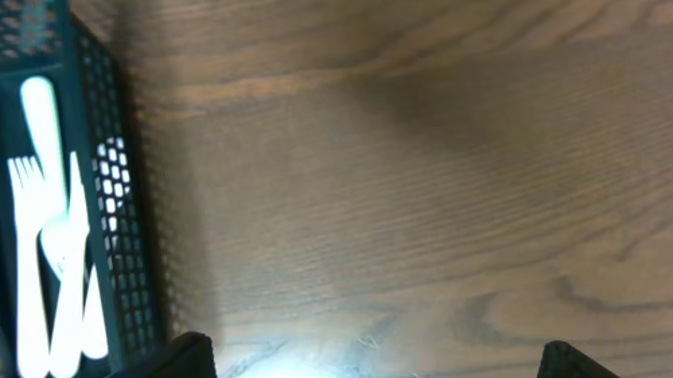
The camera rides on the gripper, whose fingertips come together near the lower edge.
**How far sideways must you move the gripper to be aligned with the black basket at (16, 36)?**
Around 24.7 cm to the left.

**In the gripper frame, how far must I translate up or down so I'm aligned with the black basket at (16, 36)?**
Move the gripper 5.7 cm up.

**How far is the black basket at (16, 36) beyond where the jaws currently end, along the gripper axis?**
Around 24.7 cm forward.

